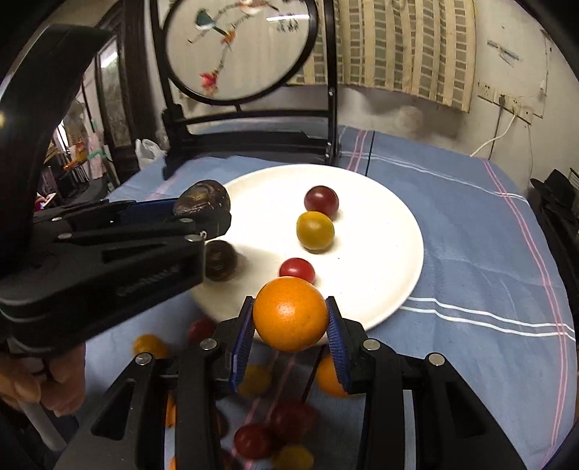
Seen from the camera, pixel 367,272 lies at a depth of 20.7 cm.
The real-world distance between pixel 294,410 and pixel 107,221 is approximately 17.4 cm.
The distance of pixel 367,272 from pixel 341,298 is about 4.0 cm.
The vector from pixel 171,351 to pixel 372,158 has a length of 44.2 cm.
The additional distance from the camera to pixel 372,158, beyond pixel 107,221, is 28.3 cm.
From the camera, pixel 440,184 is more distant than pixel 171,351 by 15.8 cm.
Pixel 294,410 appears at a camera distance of 11.6 cm.
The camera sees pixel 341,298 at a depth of 19.1 cm.
